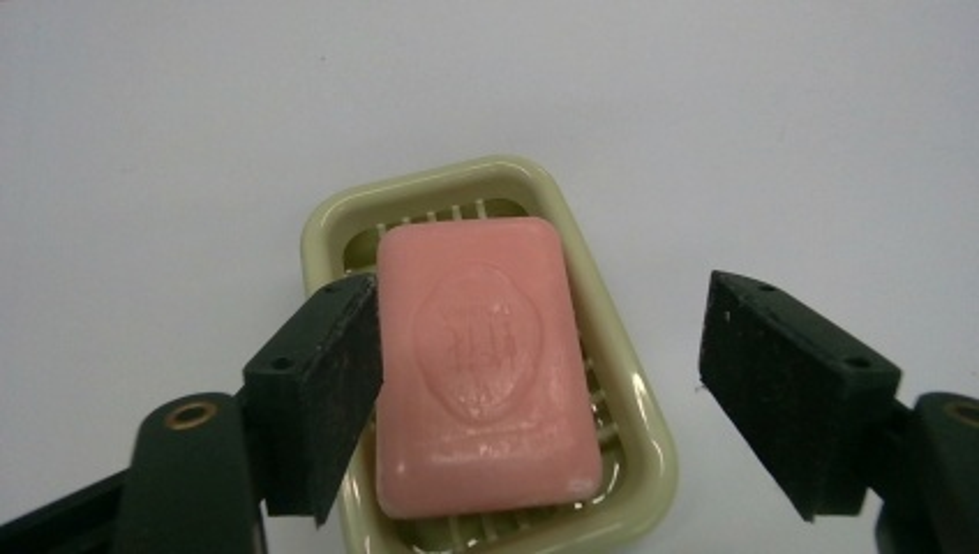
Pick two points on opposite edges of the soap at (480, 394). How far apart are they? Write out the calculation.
Physical size ≈ 7.4 cm
Edges: (464, 219), (492, 511)
Size in the image = √((492 − 464)² + (511 − 219)²) = 293 px
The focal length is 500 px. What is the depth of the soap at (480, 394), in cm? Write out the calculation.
Distance = focal length × physical size ÷ size in the image = 500 × 7.4 ÷ 293 = 12.6 cm
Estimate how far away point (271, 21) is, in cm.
24.5
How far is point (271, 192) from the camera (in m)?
0.20
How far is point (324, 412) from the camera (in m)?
0.07
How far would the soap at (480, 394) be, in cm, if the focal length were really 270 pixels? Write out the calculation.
Distance = focal length × physical size ÷ size in the image = 270 × 7.4 ÷ 293 = 6.8 cm
